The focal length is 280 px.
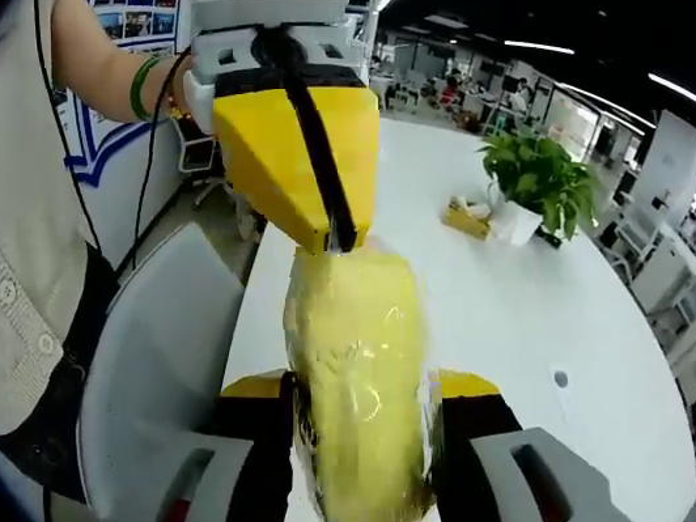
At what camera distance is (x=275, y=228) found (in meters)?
0.63

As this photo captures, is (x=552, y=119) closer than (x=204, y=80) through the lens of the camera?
No

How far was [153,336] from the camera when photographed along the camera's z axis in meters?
0.29

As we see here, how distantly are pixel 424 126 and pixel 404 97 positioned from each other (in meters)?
4.09

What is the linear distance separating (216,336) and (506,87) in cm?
614.0

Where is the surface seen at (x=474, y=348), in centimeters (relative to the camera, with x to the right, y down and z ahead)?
(22.5, 16.0, 44.1)

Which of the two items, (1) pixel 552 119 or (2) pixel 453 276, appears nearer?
(2) pixel 453 276

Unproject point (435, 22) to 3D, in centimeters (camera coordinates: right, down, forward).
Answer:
(170.7, -483.8, 382.9)

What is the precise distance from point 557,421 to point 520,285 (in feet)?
1.13

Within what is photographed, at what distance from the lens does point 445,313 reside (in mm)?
497

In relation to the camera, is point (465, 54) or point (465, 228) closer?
point (465, 228)

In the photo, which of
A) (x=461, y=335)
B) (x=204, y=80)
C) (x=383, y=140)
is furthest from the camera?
(x=383, y=140)

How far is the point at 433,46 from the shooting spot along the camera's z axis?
167.37 inches

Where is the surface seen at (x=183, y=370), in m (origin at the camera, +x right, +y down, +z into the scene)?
(-0.239, 0.160, 0.326)

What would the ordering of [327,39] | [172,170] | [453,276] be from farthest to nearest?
[172,170] → [453,276] → [327,39]

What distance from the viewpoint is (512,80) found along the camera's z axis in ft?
12.78

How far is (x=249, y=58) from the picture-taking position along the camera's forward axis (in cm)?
7.7

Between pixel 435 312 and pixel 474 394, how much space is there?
1.457 feet

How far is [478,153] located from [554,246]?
2.706ft

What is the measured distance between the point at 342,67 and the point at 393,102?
5.76 m

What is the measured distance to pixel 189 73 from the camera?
0.07m

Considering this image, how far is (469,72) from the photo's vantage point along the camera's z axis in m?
4.40

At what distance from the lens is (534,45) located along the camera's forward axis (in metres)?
2.99
